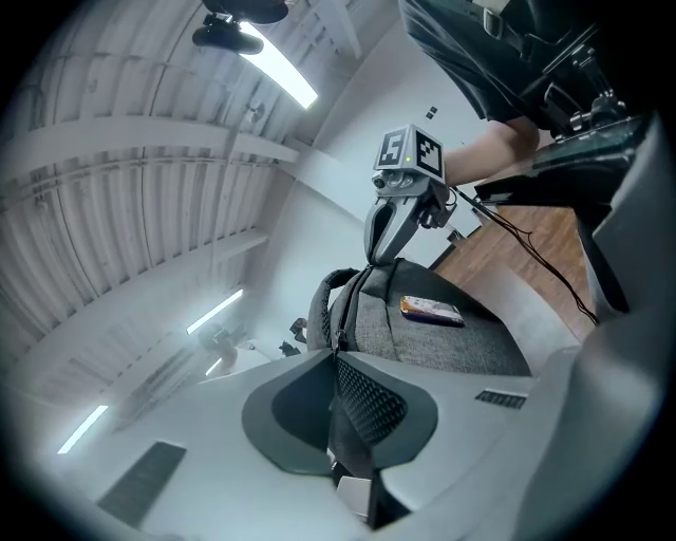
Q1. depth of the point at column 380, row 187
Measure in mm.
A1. It's roughly 236 millimetres from the lens.

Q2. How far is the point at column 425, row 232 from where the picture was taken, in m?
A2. It's 2.052 metres away.

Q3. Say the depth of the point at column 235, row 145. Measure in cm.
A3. The depth is 109.7 centimetres.

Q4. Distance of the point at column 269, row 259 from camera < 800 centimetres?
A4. Yes.

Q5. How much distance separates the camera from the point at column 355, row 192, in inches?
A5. That's 83.1 inches.

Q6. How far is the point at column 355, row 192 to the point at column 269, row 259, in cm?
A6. My estimate is 222.8 centimetres.

